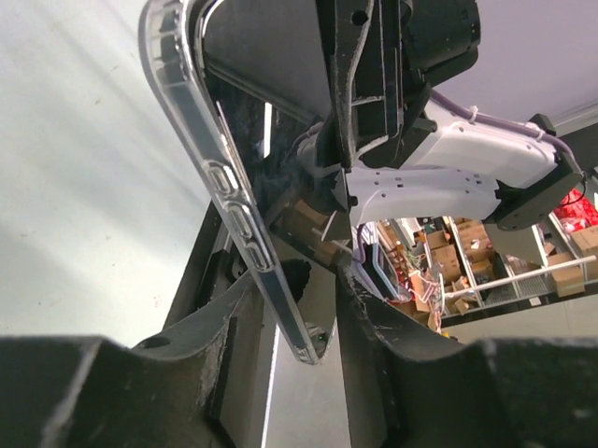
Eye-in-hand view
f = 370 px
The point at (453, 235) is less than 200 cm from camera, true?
no
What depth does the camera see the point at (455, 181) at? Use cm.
approximately 45.2 cm
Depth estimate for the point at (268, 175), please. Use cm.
approximately 10.5 cm
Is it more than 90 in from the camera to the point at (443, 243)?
yes
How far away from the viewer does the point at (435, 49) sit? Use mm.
approximately 259 mm
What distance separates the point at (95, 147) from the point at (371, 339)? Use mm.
approximately 344 mm
